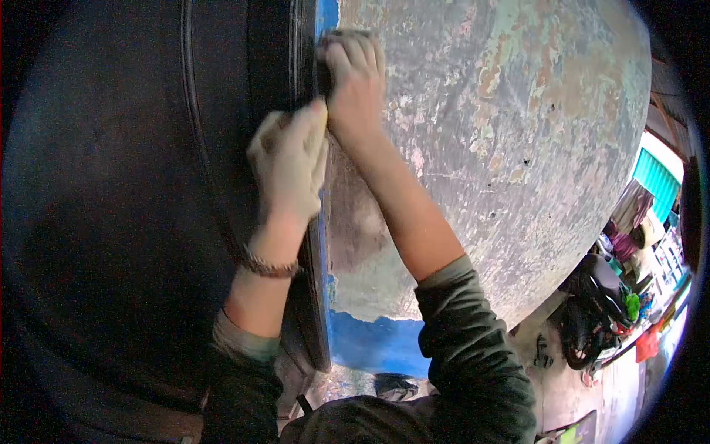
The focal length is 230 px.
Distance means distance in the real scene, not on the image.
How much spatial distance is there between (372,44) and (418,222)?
21.1 cm

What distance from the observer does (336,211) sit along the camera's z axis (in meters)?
0.416

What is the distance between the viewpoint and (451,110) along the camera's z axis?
25.4cm

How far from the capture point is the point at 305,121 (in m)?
0.188

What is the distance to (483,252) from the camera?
15.04 inches

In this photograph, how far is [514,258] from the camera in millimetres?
366

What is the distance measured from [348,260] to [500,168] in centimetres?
35.3

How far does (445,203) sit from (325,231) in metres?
0.234

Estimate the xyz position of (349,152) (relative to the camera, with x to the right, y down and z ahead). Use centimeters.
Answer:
(-0.1, -6.6, 23.6)

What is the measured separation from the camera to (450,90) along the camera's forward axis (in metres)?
0.238

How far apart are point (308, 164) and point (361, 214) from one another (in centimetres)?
22.5

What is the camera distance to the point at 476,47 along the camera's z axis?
0.623 ft

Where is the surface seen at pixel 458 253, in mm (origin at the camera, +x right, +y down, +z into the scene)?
(132, 47, 252)

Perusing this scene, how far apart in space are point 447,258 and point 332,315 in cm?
54.6

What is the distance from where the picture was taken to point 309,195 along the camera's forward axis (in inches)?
8.17

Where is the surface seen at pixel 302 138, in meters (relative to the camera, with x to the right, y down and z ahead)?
(-0.041, -0.065, 0.186)

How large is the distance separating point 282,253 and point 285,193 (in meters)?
0.057

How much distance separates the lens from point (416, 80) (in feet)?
0.802
